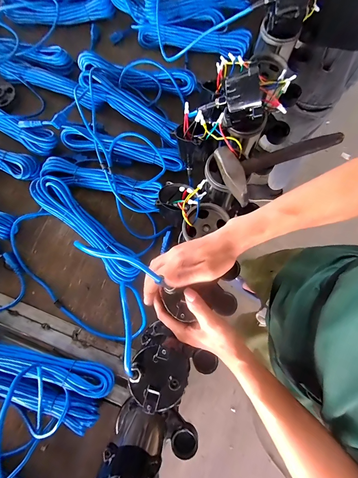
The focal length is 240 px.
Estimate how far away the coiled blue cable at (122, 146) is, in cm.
65.0
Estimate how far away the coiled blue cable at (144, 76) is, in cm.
70.2
